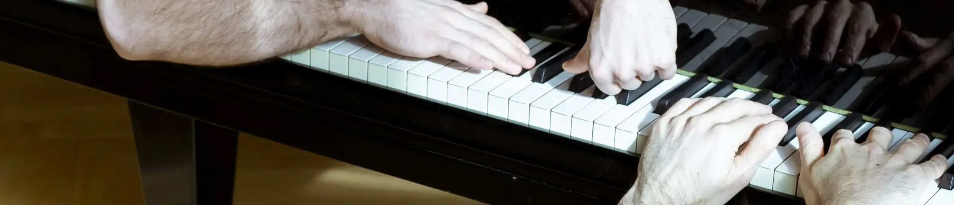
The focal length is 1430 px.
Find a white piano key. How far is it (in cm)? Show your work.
Position in the image: (472, 78)
Edge pixels: (447, 97), (539, 39)
Apparent span = √((539 − 447)² + (97 − 39)²) = 109 px
Real span ≈ 12.5 cm
Depth = focal length × real span / apparent span = 1430 × 12.5 / 109 = 164.0 cm
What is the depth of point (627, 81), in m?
1.590
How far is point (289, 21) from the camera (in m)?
1.774
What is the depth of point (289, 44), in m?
1.755
